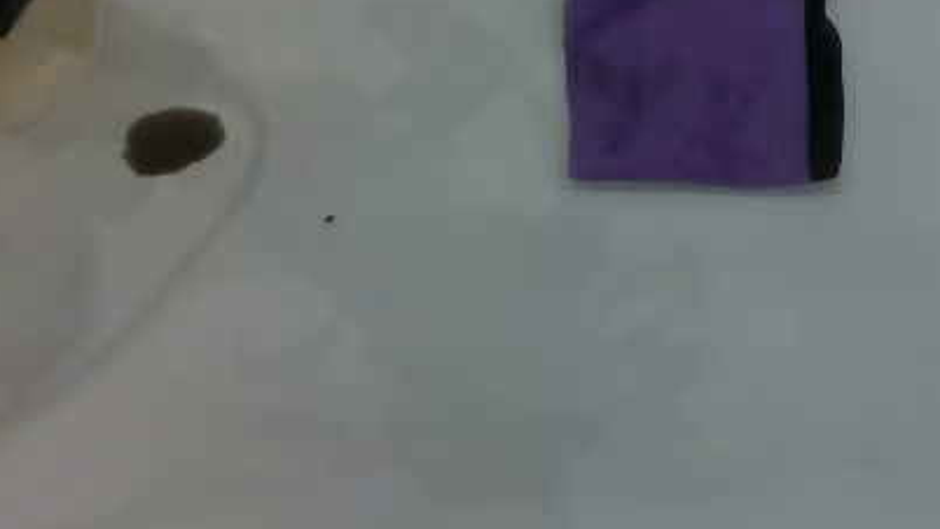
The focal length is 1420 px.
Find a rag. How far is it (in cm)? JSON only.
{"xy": [697, 78], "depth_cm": 60.1}
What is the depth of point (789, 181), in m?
0.57
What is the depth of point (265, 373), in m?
0.55
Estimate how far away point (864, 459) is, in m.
0.51
